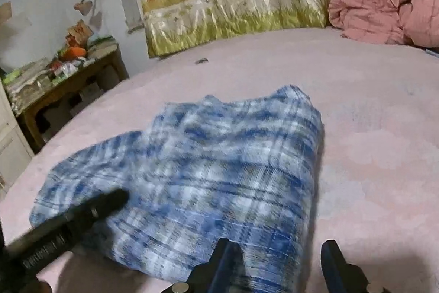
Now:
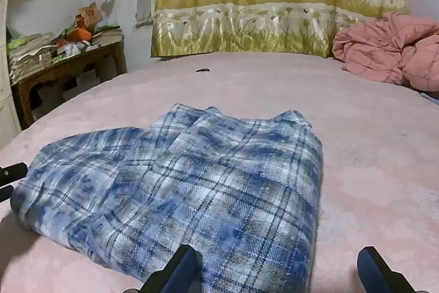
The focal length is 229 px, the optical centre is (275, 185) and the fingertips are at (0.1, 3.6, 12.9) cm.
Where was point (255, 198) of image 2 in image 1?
[234, 186]
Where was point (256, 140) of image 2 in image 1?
[244, 123]
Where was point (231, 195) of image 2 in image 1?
[211, 188]
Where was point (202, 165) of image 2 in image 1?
[187, 165]
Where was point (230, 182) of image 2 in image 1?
[211, 175]
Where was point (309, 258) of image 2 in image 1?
[298, 235]
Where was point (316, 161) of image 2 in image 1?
[308, 132]
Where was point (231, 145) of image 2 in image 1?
[219, 134]
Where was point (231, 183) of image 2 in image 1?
[212, 176]
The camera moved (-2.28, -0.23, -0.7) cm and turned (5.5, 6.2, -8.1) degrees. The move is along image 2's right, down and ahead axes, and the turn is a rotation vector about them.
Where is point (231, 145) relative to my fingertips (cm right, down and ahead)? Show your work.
Match in image 1: (219, 134)
Lens distortion: small
Without the rotation = (219, 134) rotated by (-5.5, -6.2, 8.1) degrees = (200, 146)
Disparity in x = 200 - 231 = -31 px
Pixels from centre = 200 - 275 = -75 px
Depth = (focal length × move right - pixels from centre × move ahead) / disparity = (229 × (-2.28) - (-75) × (-0.7)) / (-31) = (-522.12 - 52.5) / (-31) = -574.62 / (-31) = 18.5 cm
Right of the camera ≈ -3.7 cm
Down from the camera ≈ -3.3 cm
Offset = (right, down, depth) - fingertips = (-3.7, -3.3, 18.5) - (0.1, 3.6, 12.9) = (-3.8, -6.9, 5.6) cm
Would the fingertips close on that exact spot? no
